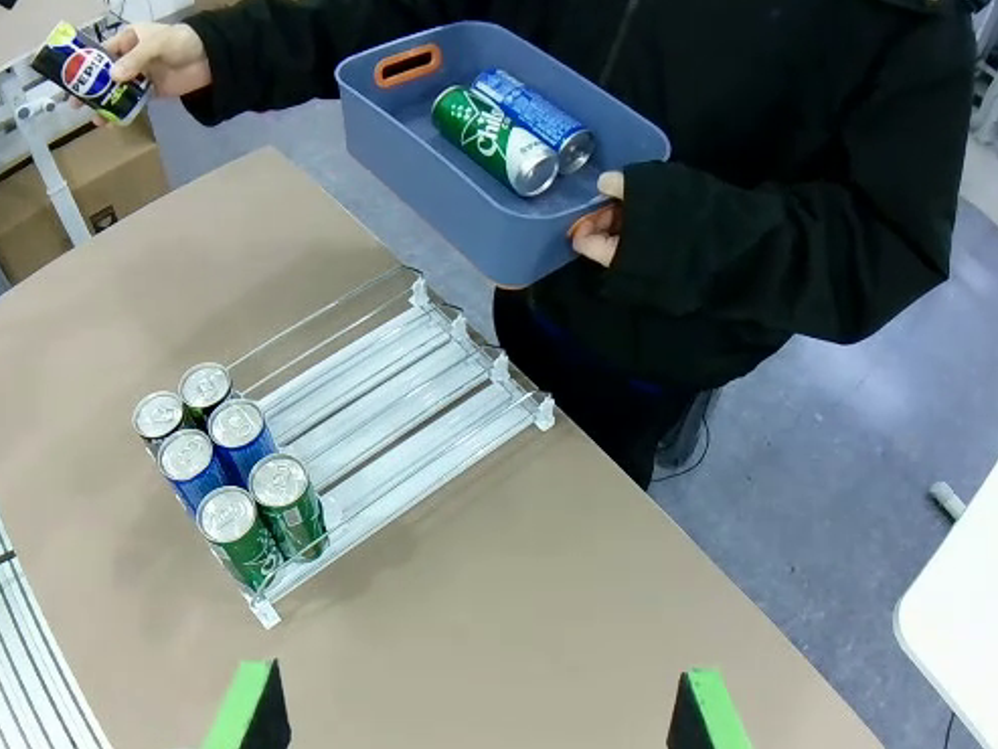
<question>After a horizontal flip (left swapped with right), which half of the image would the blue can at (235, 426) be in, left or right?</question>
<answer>Right</answer>
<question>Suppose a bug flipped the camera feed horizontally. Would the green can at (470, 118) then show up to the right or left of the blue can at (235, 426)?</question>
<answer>Left</answer>
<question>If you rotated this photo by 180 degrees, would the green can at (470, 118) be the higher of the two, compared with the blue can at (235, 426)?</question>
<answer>No</answer>
